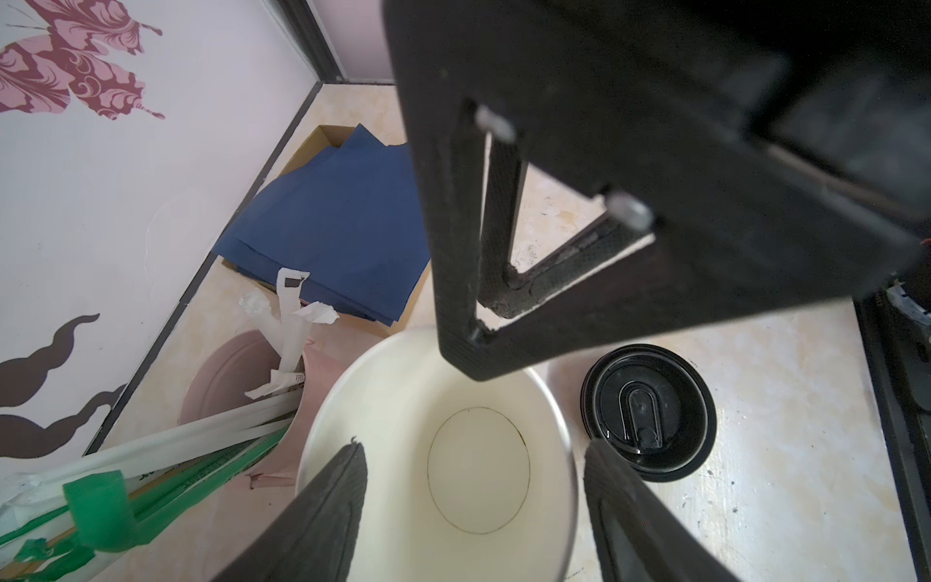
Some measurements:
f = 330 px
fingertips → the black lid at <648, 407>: 22.3 cm
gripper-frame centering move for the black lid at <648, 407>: 14.3 cm to the right, 11.5 cm down
